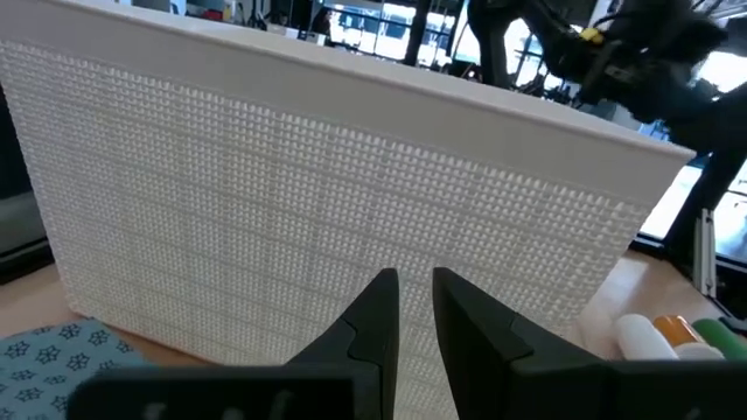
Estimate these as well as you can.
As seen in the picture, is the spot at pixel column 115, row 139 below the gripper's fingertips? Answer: no
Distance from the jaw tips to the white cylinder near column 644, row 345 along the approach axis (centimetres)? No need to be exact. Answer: 19 centimetres
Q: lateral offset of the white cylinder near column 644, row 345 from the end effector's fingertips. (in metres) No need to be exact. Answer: right 0.24 metres
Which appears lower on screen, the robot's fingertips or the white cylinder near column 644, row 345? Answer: the white cylinder near column 644, row 345
